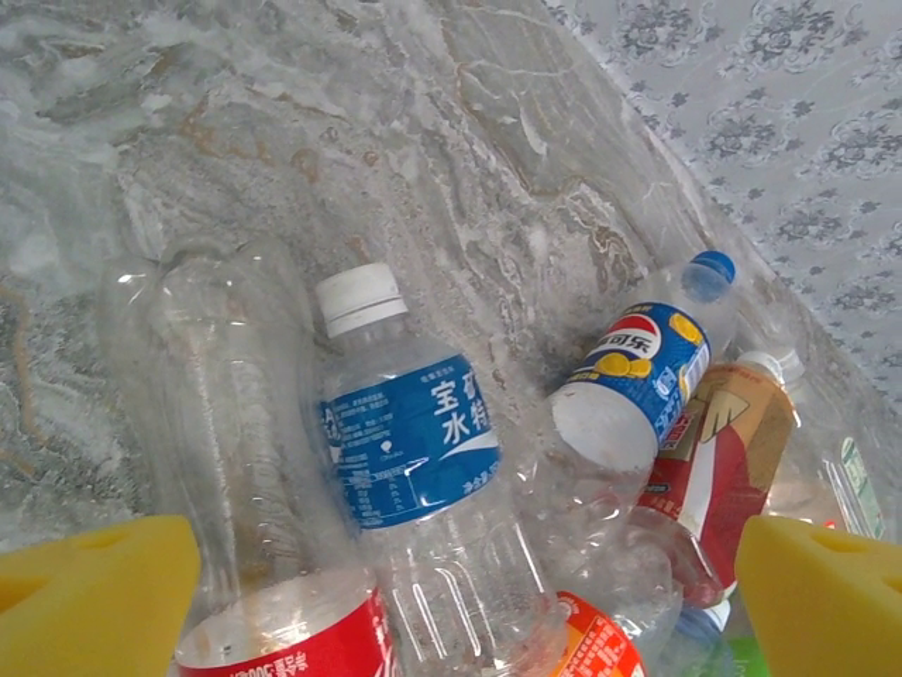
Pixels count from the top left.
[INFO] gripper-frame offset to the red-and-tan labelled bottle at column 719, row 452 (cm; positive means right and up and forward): (13, -10, 16)
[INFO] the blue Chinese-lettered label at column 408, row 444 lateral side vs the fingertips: left
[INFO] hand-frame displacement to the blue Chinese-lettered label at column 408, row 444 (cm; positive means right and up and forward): (-2, -4, 8)
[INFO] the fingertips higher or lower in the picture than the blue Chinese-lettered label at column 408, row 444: lower
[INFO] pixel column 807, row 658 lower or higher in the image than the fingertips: lower
